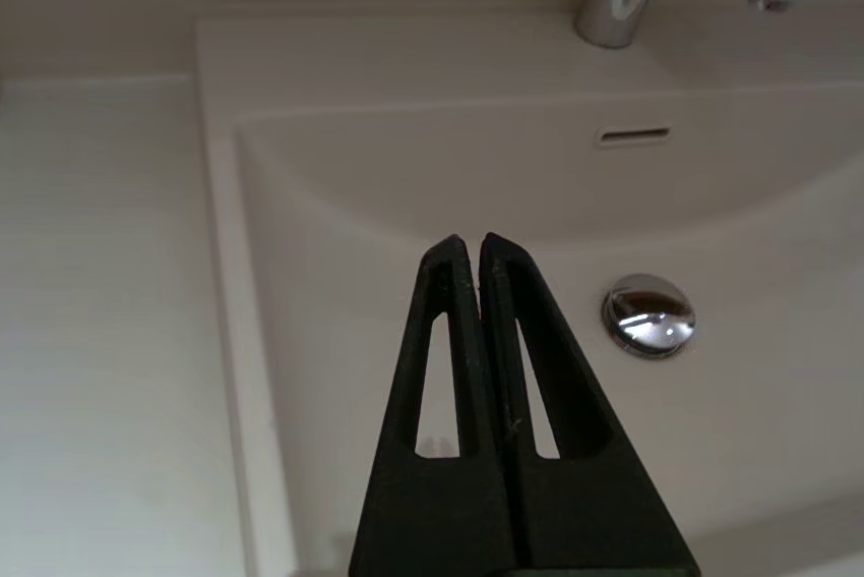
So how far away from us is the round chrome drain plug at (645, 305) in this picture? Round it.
20 in.

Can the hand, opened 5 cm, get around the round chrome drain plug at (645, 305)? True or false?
False.

